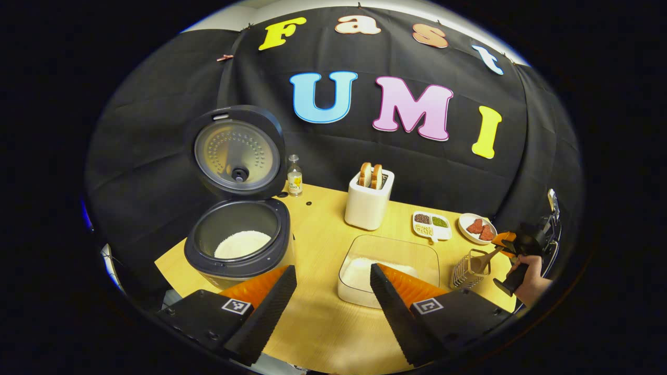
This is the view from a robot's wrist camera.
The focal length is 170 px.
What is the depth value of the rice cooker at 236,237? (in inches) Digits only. 14.7
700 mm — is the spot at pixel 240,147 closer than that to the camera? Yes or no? yes
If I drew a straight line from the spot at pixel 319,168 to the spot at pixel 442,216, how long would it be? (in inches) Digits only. 24.8
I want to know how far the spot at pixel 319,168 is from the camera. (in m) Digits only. 0.835
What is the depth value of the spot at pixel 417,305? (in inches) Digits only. 2.4
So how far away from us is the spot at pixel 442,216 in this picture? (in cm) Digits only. 57.2
